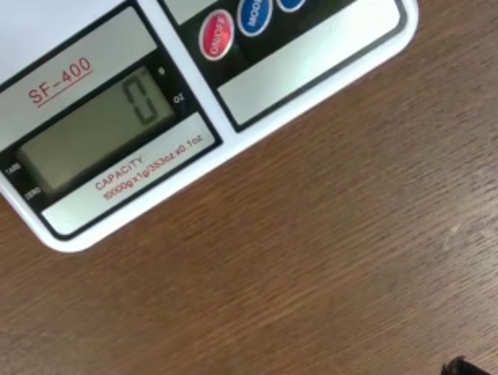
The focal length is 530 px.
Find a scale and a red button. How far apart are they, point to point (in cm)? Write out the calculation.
Scale: at (114, 35), depth ≈ 16.8 cm
Red button: at (218, 25), depth ≈ 17.1 cm
Gap across the image ≈ 3.3 cm
Depth gap = 17.1 - 16.8 = 0.3 cm
Total distance = sqrt(gap across the image^2 + depth gap^2) = sqrt(3.3^2 + 0.3^2) = 3.3 cm
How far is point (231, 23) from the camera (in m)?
0.171
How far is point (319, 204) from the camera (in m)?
0.206
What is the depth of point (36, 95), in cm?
17.1
